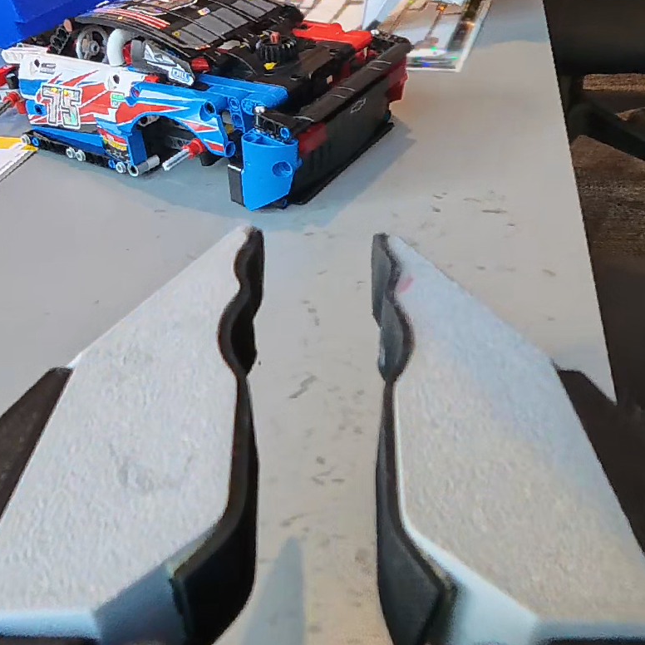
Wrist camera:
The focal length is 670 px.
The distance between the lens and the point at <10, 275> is 30.4 centimetres.
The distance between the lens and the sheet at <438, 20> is 47.7 centimetres.
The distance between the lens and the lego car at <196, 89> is 31.1 centimetres.
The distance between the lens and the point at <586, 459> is 8.1 centimetres.
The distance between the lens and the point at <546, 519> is 7.4 centimetres.
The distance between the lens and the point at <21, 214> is 34.1 centimetres.
